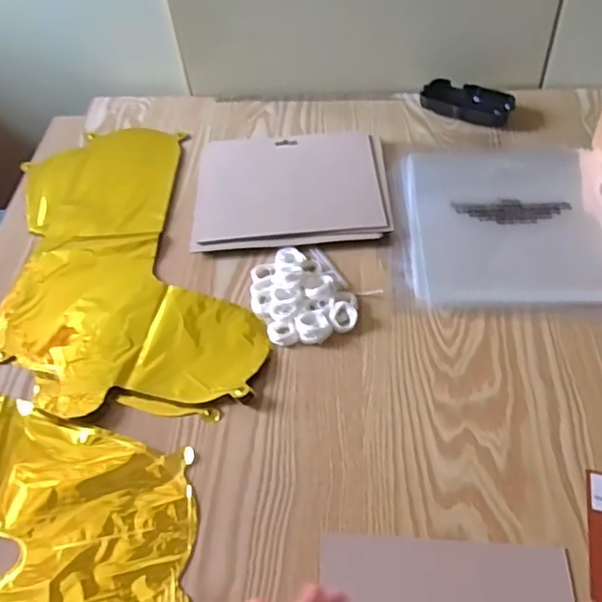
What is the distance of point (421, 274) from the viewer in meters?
0.578

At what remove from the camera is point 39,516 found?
0.451 metres

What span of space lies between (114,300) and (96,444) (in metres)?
0.153

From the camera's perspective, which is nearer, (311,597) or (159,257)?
(311,597)

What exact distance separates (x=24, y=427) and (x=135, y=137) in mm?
413

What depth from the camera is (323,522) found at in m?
0.437

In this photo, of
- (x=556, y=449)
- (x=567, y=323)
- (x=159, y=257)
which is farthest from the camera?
(x=159, y=257)

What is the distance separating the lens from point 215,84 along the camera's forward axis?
31.97 inches

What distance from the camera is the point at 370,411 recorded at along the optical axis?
493mm

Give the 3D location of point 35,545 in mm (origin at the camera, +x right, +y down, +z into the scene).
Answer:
(-193, 178, 438)

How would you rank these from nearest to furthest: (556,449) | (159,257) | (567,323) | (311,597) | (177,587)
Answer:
(311,597) < (177,587) < (556,449) < (567,323) < (159,257)

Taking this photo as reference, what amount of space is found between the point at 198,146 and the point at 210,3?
18.1 cm

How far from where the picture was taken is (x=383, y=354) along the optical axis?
20.84 inches

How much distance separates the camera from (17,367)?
547mm

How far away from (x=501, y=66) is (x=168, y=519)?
2.217 feet

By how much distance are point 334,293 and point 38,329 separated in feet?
0.921

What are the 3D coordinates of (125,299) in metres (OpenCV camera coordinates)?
(-0.170, -0.001, 0.584)

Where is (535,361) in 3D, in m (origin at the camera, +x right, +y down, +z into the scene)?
(0.200, 0.051, 0.512)

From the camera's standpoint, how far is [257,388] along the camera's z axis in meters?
0.513

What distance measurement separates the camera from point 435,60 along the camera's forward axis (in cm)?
78.7

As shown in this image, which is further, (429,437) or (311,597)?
(429,437)

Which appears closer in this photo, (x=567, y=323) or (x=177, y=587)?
(x=177, y=587)

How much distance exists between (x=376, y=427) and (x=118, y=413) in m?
0.216
